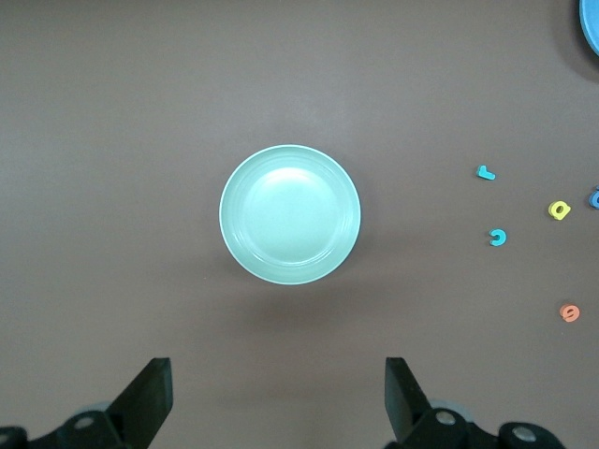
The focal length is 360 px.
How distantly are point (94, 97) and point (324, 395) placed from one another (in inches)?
21.91

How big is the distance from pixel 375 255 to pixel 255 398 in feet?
0.97

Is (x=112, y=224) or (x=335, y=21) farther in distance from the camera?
(x=112, y=224)

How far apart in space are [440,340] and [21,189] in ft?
2.17

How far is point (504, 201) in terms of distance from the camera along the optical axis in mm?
531

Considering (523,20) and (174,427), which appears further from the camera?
(174,427)

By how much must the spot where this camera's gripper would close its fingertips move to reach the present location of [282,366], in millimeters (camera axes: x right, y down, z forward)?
(-21, 152, 398)

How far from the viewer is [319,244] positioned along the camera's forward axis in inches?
20.84

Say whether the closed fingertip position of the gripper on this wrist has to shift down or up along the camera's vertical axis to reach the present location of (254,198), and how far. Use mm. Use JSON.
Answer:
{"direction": "up", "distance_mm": 105}

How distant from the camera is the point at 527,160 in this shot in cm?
52.2

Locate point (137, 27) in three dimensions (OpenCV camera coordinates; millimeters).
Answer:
(-226, -275, 491)

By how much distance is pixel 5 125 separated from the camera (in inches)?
20.00

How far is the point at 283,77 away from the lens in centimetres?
50.3

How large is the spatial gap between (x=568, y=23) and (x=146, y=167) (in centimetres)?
62.2

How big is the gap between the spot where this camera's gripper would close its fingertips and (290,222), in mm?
368

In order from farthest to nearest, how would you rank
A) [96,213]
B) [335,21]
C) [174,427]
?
[174,427], [96,213], [335,21]

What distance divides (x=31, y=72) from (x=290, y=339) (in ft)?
1.74

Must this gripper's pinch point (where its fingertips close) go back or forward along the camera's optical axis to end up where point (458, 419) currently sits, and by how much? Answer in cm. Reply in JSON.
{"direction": "back", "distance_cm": 6.2}

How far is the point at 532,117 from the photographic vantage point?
20.23 inches

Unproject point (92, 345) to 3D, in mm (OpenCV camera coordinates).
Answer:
(-325, 181, 555)

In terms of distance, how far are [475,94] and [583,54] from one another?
0.16 metres

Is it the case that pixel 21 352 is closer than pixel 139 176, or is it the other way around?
pixel 139 176

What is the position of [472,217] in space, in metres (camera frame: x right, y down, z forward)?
(0.251, -0.016, 0.533)

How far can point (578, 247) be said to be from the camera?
54.1cm

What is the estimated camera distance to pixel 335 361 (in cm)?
56.3

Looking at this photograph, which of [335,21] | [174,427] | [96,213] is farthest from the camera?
[174,427]

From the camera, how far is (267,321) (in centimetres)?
55.2
